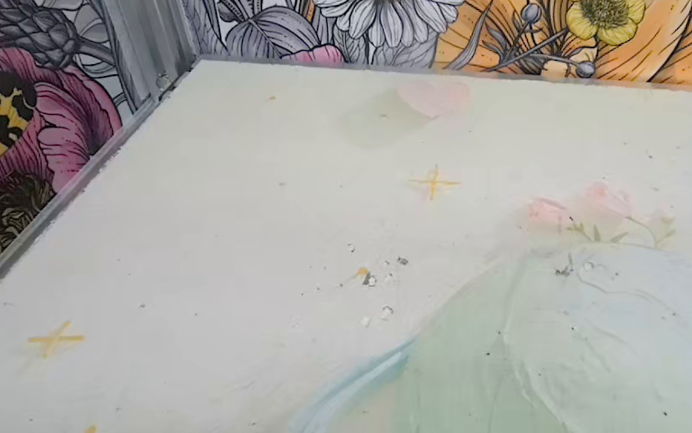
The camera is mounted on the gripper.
depth check: pixel <590, 154> vs pixel <326, 382>, which is farther
Reply in plain English.
Looks like pixel <590, 154>.

how far pixel <590, 154> from pixel <125, 324>
Reply in plain English.
I'd say 269 millimeters.

please estimate depth for pixel <109, 170>
Reply in plain English.
I'd estimate 374 millimeters.

I want the depth gap: how far behind pixel <652, 376> is pixel <424, 187>? Reply in plain English.
I'd say 110 millimeters.

Please determine how far apart pixel <652, 376> and pixel <424, 187> are. Reply in plain English.
159 millimeters

How far is pixel <195, 108> from where the picture was taken? Reply in plain English.
420 millimeters from the camera.

I want to know how far pixel <125, 324> is from the camera. Reply in plain English.
Roughly 283 millimeters from the viewpoint.

How much distance lies between pixel <109, 170> and pixel <326, 382>, point to point? Reply in plain English.
About 207 millimeters apart.

